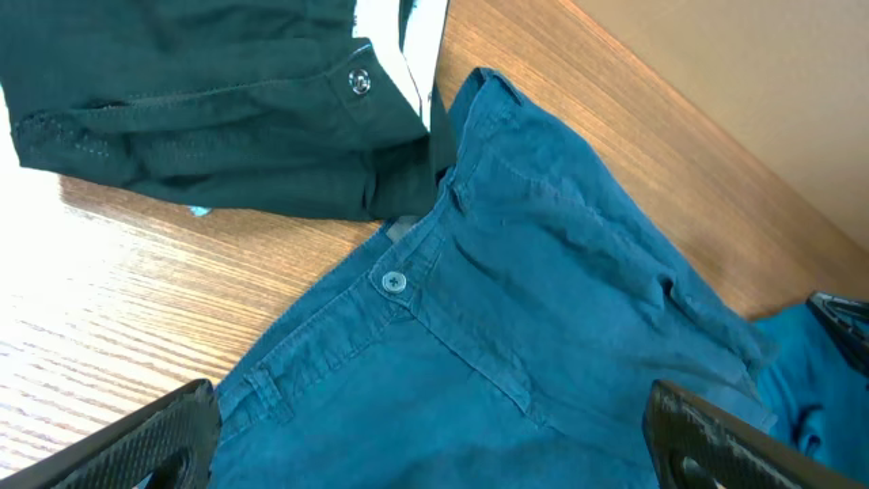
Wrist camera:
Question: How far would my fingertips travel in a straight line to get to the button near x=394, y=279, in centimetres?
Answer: 23.2 centimeters

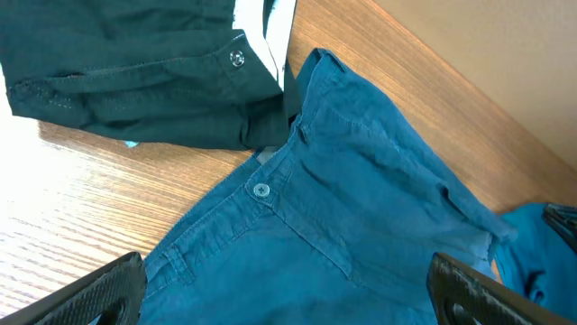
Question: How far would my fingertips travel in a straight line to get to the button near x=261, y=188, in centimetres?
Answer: 24.2 centimeters

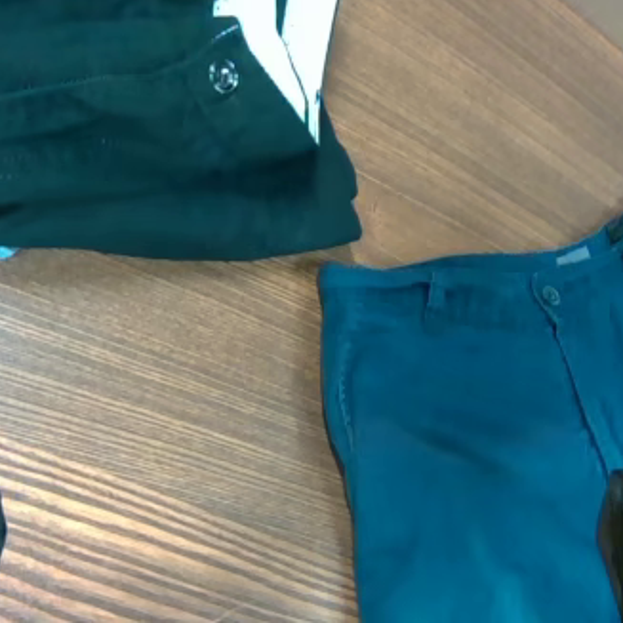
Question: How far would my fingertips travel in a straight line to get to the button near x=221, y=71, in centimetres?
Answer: 22.4 centimeters

